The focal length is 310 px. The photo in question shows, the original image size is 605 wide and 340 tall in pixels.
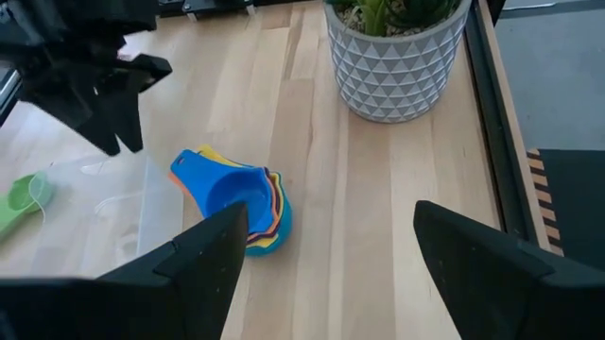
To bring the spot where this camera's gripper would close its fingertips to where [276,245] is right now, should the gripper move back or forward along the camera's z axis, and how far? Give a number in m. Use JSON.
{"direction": "forward", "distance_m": 0.176}

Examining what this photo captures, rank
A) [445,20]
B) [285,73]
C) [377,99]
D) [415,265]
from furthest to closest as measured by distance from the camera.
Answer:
[285,73] > [377,99] > [415,265] > [445,20]

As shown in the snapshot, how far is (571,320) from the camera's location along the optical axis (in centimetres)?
5.0

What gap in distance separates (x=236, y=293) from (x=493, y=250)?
0.284m

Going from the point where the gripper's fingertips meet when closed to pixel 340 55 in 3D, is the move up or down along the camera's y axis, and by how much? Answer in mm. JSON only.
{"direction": "up", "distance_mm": 132}

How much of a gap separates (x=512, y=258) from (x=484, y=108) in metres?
0.327

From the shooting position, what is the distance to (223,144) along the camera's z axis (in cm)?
39.7

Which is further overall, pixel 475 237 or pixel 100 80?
pixel 100 80

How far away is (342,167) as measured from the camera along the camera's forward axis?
0.350 m

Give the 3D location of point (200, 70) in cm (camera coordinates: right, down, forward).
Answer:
(-15.5, -15.1, 47.0)

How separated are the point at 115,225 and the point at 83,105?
180mm

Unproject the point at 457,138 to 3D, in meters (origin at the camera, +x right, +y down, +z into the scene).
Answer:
(0.174, -0.034, 0.340)

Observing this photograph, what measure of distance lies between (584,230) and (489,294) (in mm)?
1306

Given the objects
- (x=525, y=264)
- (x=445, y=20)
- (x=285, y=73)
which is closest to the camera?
(x=525, y=264)

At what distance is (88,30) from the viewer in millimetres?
252

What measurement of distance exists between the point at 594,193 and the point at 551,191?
0.126 metres

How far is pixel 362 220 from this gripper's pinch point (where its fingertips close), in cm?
21.8

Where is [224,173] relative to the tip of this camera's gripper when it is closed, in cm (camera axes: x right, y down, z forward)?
(-8.4, -1.4, 18.4)

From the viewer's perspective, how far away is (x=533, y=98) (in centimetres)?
130.3

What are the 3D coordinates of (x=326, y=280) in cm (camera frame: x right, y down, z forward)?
(2.4, 10.9, 29.6)

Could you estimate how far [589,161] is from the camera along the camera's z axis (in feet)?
3.649

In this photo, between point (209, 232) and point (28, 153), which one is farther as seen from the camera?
point (28, 153)

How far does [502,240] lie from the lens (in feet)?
0.240

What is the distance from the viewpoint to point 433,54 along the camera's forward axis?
10.72 inches

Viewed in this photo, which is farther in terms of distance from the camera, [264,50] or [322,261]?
[264,50]

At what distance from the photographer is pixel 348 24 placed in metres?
0.279

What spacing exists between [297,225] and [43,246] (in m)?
0.323
